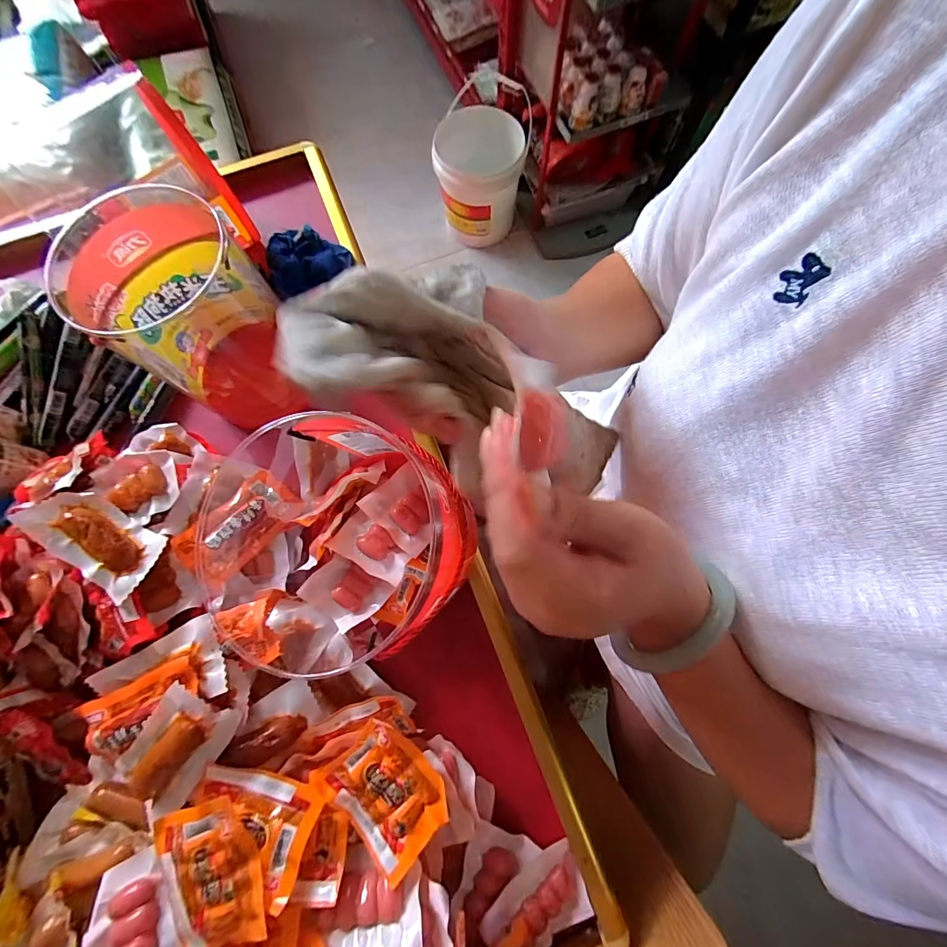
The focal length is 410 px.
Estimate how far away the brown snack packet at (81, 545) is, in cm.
34.6
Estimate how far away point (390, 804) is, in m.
0.300
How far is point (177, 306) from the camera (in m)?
0.344
